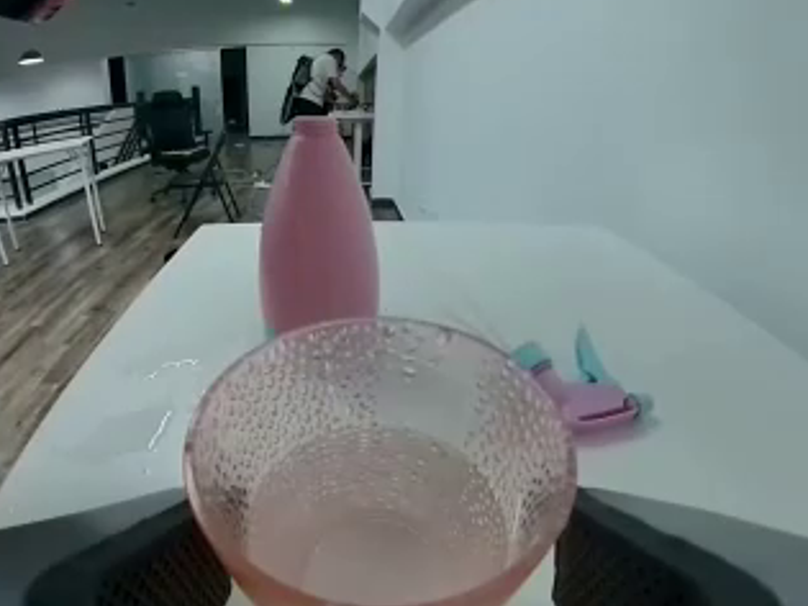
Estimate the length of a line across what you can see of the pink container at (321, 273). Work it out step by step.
Actual span ≈ 7.0 cm
Opposite edges: (263, 227), (371, 219)
Span in the image = √((371 − 263)² + (227 − 219)²) = 108 px
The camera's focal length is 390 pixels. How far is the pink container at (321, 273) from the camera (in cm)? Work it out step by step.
Depth = focal length × actual span / span in the image = 390 × 7.0 / 108 = 25.3 cm
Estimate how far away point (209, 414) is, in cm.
7.3
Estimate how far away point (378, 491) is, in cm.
10.2
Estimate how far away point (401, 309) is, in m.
0.331
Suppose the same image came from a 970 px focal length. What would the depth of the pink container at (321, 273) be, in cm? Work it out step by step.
Depth = focal length × actual span / span in the image = 970 × 7.0 / 108 = 62.9 cm
